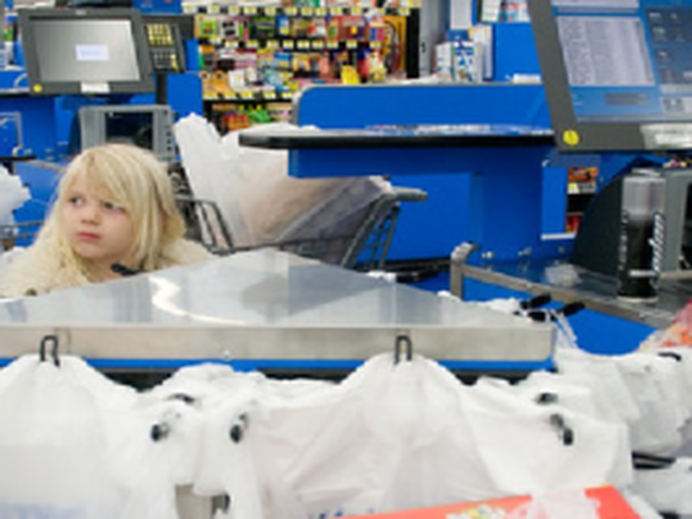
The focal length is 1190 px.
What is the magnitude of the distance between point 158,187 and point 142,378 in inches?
42.0

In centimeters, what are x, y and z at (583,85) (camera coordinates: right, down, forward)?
(40, -29, 205)

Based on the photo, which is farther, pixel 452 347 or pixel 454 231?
pixel 454 231

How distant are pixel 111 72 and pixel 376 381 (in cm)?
395

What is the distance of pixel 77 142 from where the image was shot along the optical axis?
4725 millimetres

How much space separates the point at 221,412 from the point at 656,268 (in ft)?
3.57

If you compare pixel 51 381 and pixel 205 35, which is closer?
pixel 51 381

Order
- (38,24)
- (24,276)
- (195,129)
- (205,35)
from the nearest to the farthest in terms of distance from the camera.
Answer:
(24,276)
(195,129)
(38,24)
(205,35)

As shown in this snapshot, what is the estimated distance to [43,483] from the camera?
40.0 inches

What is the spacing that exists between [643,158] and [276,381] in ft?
4.74

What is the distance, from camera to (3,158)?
200 inches

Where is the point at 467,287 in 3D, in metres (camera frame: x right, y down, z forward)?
(0.24, 0.05, 2.34)

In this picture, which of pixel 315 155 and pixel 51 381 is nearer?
pixel 51 381

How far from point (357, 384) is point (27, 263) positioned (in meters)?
1.25

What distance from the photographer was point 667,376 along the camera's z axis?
124 centimetres

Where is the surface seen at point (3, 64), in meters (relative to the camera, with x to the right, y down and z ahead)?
(-2.55, -1.46, 8.77)

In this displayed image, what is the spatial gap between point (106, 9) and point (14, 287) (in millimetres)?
3223

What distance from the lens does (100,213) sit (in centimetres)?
215

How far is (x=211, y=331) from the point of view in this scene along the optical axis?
115cm

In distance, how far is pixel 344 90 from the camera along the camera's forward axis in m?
2.74

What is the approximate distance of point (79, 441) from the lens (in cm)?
102

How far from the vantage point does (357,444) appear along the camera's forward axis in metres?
1.08

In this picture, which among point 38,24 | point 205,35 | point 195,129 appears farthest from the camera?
point 205,35
